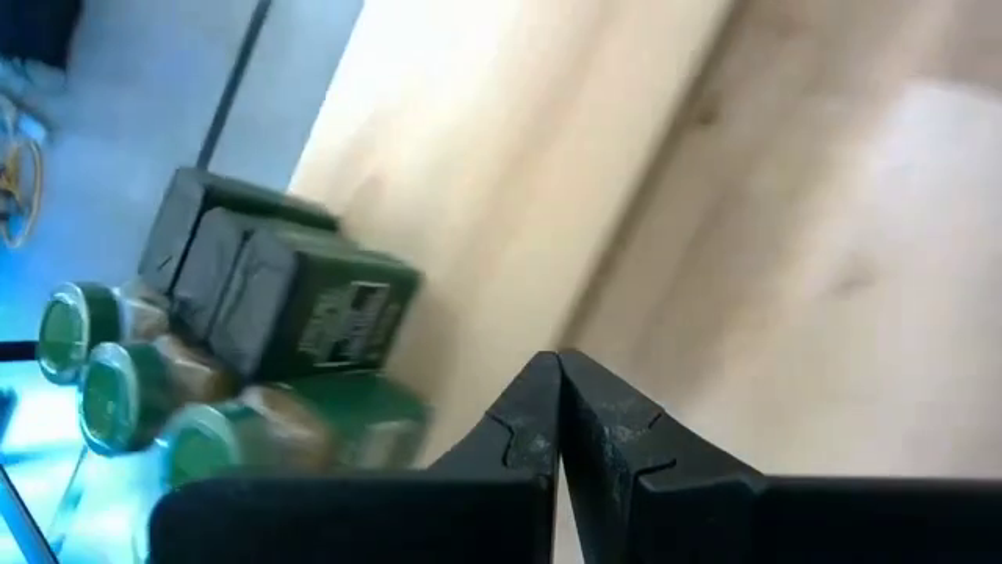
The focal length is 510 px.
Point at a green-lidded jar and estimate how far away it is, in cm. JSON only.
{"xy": [321, 423], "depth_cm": 19.0}
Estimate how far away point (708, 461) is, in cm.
6.0
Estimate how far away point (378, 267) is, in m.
0.23
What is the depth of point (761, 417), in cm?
22.7
